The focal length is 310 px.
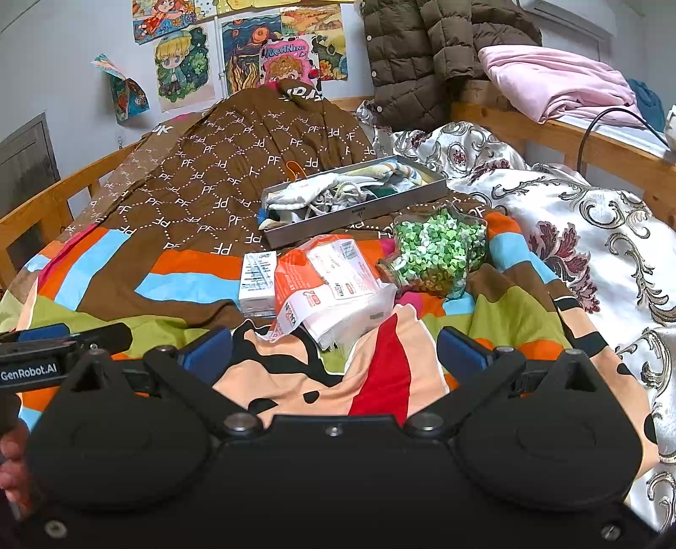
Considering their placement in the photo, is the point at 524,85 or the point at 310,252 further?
the point at 524,85

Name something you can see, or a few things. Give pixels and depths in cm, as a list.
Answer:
- grey metal tray [355, 216]: 55.5 cm
- small white box [258, 283]: 42.3 cm
- floral white quilt [571, 220]: 33.9 cm

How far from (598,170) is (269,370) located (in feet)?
1.89

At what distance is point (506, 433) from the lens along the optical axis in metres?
0.05

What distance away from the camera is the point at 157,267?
46.1 cm

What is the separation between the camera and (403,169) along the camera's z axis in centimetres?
59.6

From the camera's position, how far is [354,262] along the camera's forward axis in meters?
0.40

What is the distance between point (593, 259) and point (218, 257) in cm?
56.8

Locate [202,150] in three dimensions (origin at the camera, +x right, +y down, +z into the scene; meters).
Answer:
(-0.368, -0.297, 0.768)

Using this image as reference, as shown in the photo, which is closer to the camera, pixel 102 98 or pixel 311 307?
pixel 311 307

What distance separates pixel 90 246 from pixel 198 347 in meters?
0.49

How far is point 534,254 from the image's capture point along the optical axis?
1.162ft

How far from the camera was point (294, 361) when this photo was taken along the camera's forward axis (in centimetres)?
31.5

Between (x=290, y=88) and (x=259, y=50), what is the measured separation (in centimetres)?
40.7

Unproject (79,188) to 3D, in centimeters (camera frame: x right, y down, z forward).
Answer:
(-72.5, -19.9, 64.5)

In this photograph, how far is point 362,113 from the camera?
3.593 ft

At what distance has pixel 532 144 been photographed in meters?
0.53
